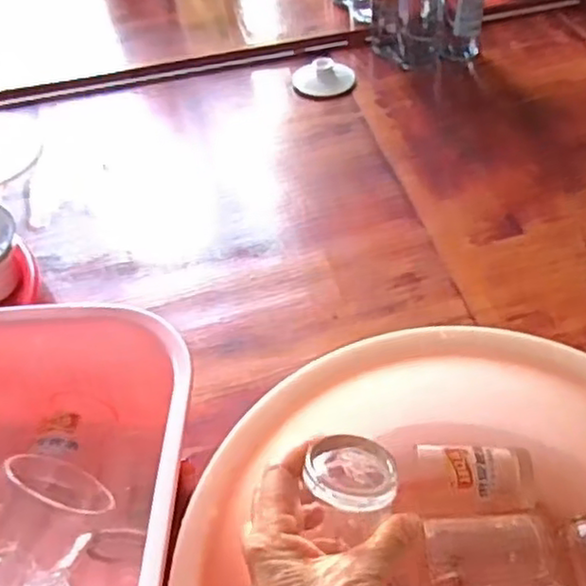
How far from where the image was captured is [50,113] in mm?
941

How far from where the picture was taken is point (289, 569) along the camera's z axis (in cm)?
32.0

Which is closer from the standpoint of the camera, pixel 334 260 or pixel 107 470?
pixel 107 470

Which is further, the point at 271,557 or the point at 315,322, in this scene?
the point at 315,322

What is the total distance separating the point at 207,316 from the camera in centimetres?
65.8

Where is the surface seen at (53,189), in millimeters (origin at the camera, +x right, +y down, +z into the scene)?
(-275, -119, 824)

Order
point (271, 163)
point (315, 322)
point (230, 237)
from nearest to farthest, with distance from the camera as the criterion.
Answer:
point (315, 322) < point (230, 237) < point (271, 163)

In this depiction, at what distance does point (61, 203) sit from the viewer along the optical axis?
2.660ft

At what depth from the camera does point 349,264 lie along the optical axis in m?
0.680

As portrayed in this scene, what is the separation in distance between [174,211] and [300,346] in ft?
0.816

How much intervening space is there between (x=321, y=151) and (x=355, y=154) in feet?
0.133

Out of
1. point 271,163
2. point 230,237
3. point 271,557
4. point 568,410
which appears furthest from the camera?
point 271,163

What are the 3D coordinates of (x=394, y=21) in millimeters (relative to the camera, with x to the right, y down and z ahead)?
(134, -355, 905)

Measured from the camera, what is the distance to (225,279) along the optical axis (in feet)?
2.268

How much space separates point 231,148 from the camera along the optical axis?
83.9cm

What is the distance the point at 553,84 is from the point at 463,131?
0.152 meters

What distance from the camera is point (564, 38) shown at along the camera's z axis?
936 millimetres

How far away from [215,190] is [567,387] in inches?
18.57

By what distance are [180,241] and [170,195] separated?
0.090m

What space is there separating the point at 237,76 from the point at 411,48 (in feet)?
0.775

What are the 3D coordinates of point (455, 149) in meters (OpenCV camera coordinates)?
(0.187, -0.165, 0.790)

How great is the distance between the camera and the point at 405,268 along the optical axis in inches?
26.13
